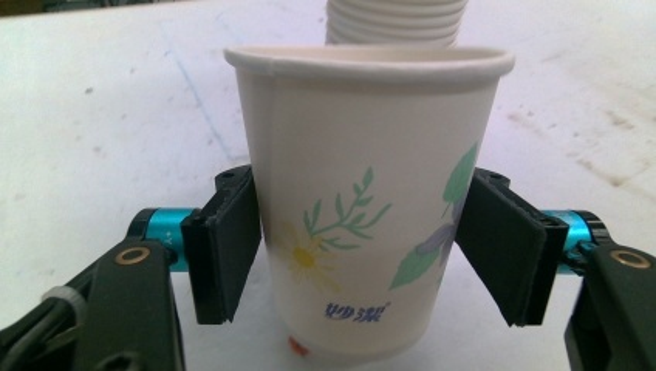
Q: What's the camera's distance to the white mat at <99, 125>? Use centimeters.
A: 19.3
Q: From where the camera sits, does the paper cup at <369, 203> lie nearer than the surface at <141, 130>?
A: yes
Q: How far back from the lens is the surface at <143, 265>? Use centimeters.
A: 6.3
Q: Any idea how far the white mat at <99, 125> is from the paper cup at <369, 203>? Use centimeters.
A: 19.1
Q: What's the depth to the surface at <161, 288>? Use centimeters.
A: 5.7
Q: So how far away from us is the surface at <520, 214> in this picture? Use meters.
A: 0.076
